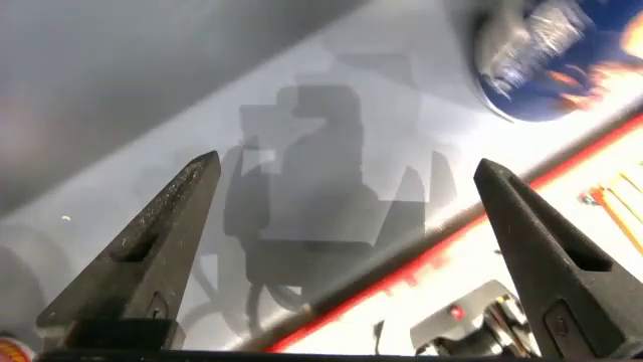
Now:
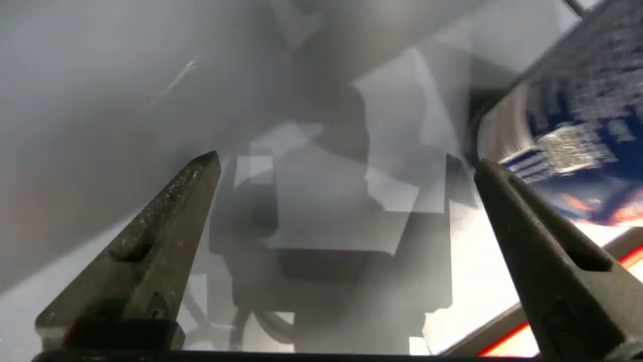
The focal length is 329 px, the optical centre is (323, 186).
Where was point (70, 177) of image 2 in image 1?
[121, 86]
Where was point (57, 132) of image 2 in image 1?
[108, 49]
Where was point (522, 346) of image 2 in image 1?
hidden
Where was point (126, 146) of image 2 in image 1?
[169, 59]
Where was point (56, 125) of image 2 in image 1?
[107, 43]
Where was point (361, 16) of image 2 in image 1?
out of view
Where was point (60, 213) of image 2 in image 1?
[113, 116]
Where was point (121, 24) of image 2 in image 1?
out of view
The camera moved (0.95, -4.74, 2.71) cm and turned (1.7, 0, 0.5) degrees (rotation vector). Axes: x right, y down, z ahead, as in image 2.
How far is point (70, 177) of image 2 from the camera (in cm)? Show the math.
Match in image 1: (121, 86)
Lens distortion: small
Corrected for the turn = (121, 86) rotated by (-1.7, 0, -0.5) degrees = (122, 98)
Disparity in y = 98 - 177 = -79 px
Pixels from centre = 98 - 186 = -88 px
Depth = (focal length × move down - pixels from centre × move ahead) / disparity = (329 × (-4.74) - (-88) × 2.71) / (-79) = (-1559.46 - (-238.48)) / (-79) = -1320.98 / (-79) = 16.7 cm
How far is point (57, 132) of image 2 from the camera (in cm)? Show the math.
Match in image 1: (108, 49)
Lens distortion: small
Corrected for the turn = (108, 49) rotated by (-1.7, 0, -0.5) degrees = (109, 62)
Disparity in y = 62 - 132 = -70 px
Pixels from centre = 62 - 186 = -124 px
Depth = (focal length × move down - pixels from centre × move ahead) / disparity = (329 × (-4.74) - (-124) × 2.71) / (-70) = (-1559.46 - (-336.04)) / (-70) = -1223.42 / (-70) = 17.5 cm
